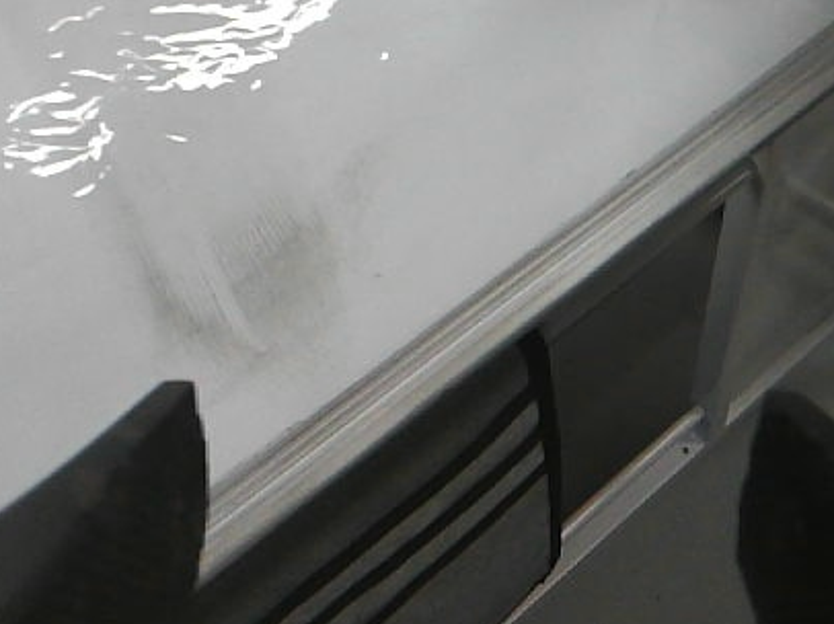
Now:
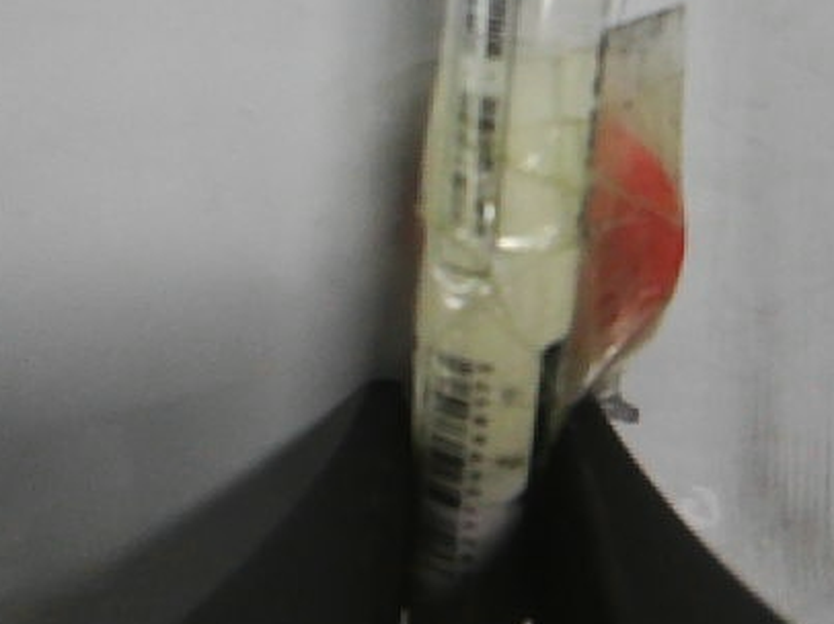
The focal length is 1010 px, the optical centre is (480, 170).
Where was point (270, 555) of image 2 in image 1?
on the gripper
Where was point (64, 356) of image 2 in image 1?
out of view
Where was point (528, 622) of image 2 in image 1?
on the gripper
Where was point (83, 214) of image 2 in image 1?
out of view
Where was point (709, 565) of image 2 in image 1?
on the gripper
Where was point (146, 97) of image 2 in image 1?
out of view
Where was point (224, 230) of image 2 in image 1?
out of view
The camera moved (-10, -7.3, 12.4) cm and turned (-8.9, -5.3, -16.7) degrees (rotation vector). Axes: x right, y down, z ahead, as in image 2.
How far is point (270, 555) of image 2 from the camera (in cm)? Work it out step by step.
In image 1: it moves with the camera, so can't triangulate
Depth ≈ 7.8 cm
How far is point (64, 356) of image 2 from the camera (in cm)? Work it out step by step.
In image 1: out of view, so can't triangulate
Depth ≈ 10.8 cm
